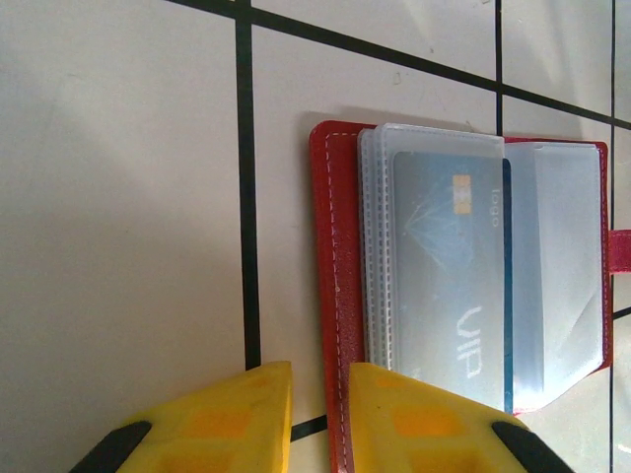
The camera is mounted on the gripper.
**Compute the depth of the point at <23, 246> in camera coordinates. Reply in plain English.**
Looks like 0.066 meters.

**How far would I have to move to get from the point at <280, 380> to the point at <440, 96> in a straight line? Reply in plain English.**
Roughly 0.098 meters.

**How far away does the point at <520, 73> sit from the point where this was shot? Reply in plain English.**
0.148 meters or so.

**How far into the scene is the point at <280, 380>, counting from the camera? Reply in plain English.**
I'd say 0.079 meters.

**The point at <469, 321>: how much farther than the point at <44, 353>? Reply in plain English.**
by 0.044 meters

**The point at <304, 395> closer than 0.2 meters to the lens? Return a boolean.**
true

